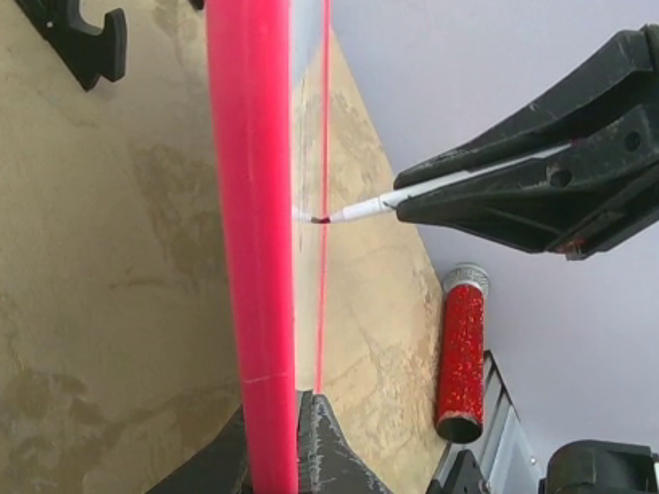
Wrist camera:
Input: Estimate how far the spot at <78, 274> lies from the spot at <418, 32> in the physical scene. (Unit: centimetres)
Output: Straight line: 51.0 cm.
Input: The spot at <556, 160> is it farther from camera than the spot at <600, 412>?
Output: no
Input: Estimate how far from the lens the spot at <78, 274> is. (Unit: centimetres)
Output: 26.2 cm from the camera.
Input: i need the depth for the spot at <418, 32>
(Unit: centimetres)
Output: I'd say 67.1 cm.
Input: What's the depth of the spot at <387, 79> in this frame? (Unit: centimetres)
Output: Looks like 69.1 cm.
